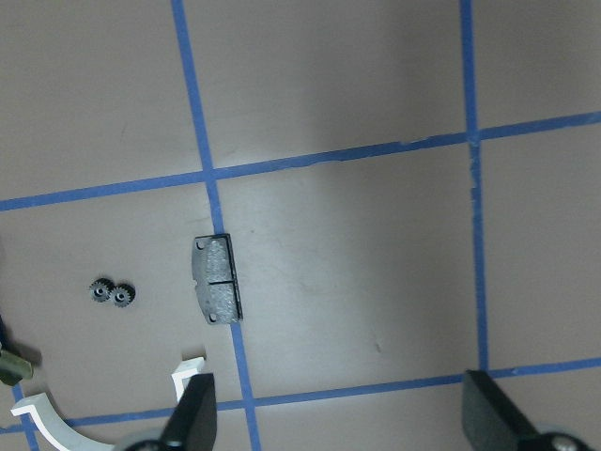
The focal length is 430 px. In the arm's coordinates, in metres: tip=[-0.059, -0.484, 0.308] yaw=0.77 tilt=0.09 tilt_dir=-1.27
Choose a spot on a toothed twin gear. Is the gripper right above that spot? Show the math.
Toothed twin gear: pixel (100, 288)
Where the gripper would land: (327, 233)
Error right in the image ≈ -0.228 m
Error up in the image ≈ -0.056 m
Image right, in the arm's axes = (cos(yaw), sin(yaw)) = (cos(0.77), sin(0.77)) = (0.718, 0.696)
Image up, in the arm's axes = (-sin(yaw), cos(yaw)) = (-0.696, 0.718)
Move = error right × image right + error up × image up = -0.228 × (0.718, 0.696) + (-0.056) × (-0.696, 0.718) = (-0.125, -0.199) m
New position = tip + move = (-0.059, -0.484) + (-0.125, -0.199) = (-0.184, -0.683) m
Length of the move = √((-0.125)² + (-0.199)²) = 0.235 m
Lined up (within 0.02 m)? 0.235 ≥ 0.02, so no
